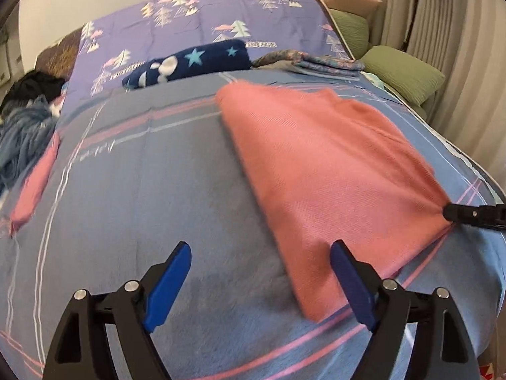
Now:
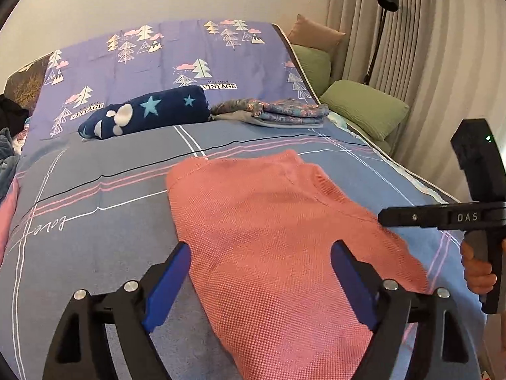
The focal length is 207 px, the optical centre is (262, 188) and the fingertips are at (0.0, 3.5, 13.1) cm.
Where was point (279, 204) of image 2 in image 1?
[320, 124]
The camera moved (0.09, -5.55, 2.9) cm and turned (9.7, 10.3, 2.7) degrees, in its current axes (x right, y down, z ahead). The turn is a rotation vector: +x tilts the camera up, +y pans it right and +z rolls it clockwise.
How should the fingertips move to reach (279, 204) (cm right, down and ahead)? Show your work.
Match in image 1: (320, 124)
Lens distortion: too large to triangulate
Estimated depth ≈ 21.0 cm
Right of the camera = (x - centre x) × depth / focal length = (279 - 262) × 21.0 / 207 = 1.7 cm
Down from the camera = (y - centre y) × depth / focal length = (204 - 188) × 21.0 / 207 = 1.6 cm
Offset = (right, down, depth) - fingertips = (1.7, 1.6, 21.0) - (0.0, 3.5, 13.1) = (1.7, -1.9, 7.9) cm
Between the fingers? no
